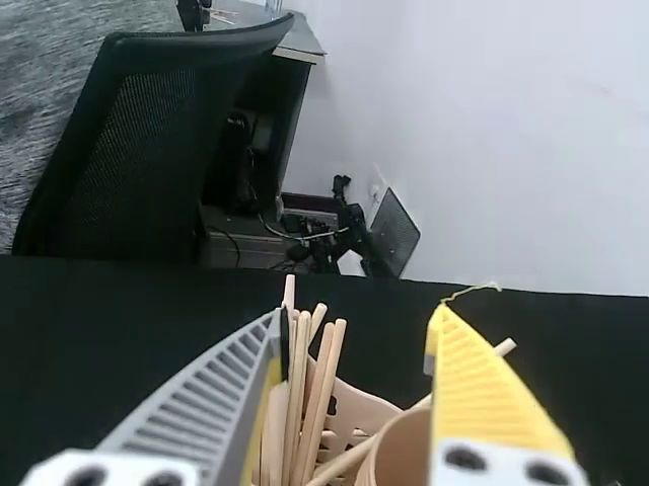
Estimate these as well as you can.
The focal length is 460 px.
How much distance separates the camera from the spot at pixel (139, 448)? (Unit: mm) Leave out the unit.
80
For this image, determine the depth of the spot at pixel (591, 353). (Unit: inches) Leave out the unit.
22.8
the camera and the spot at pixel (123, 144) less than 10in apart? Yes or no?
No.
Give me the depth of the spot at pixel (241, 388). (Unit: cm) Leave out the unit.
9.6
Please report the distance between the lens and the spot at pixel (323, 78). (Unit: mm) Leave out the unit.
1584
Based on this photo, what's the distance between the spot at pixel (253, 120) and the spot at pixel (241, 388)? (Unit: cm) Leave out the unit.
162.3
